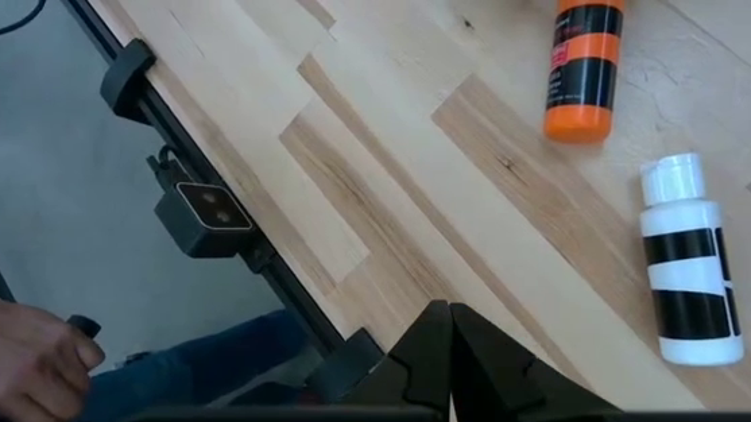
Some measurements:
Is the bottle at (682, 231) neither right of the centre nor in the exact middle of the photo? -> no
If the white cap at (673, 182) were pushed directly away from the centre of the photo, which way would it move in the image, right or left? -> right
